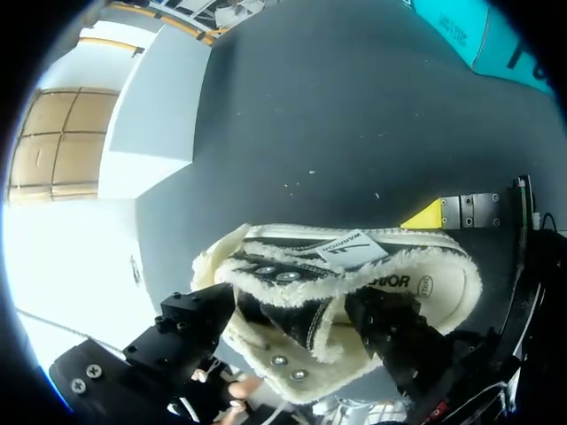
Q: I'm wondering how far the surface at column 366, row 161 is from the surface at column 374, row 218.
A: 4.8 centimetres or so.
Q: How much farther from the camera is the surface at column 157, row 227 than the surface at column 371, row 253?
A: by 24.3 centimetres
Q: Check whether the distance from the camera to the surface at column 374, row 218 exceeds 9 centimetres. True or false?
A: True
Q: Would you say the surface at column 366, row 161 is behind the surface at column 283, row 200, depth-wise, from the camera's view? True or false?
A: False
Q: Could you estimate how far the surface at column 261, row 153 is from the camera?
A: Close to 19.3 centimetres.
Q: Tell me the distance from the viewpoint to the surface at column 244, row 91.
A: 20.4 centimetres.
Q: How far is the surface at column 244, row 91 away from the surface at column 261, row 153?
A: About 10.5 centimetres.
